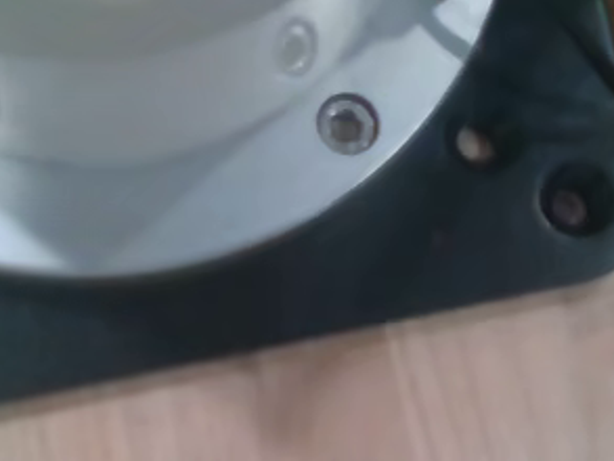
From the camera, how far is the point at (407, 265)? 7.5 inches
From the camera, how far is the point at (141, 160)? 6.9 inches
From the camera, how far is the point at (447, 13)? 7.3 inches
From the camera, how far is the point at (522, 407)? 7.6 inches
